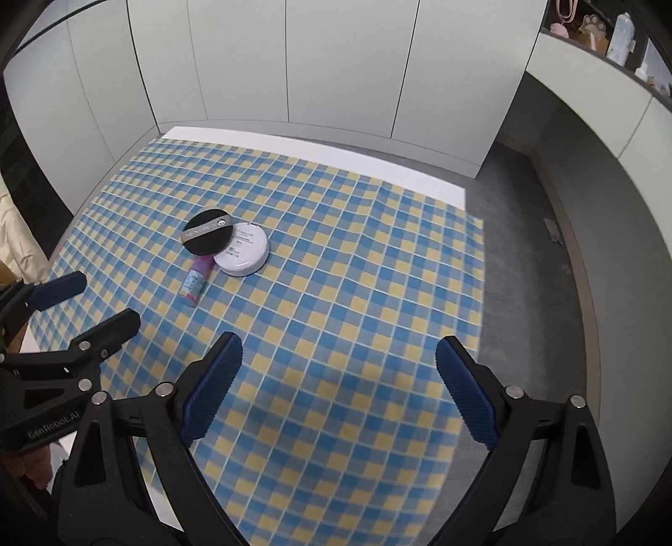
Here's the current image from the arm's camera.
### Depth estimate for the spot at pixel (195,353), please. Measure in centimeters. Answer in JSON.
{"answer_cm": 19.5}

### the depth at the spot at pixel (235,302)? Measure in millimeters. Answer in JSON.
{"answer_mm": 223}

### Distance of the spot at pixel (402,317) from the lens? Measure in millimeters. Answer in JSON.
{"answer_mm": 226}

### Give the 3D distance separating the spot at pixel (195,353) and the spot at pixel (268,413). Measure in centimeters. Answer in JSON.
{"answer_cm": 8.4}

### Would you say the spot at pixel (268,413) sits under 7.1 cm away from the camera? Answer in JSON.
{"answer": false}

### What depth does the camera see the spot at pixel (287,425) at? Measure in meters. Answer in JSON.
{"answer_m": 0.172}

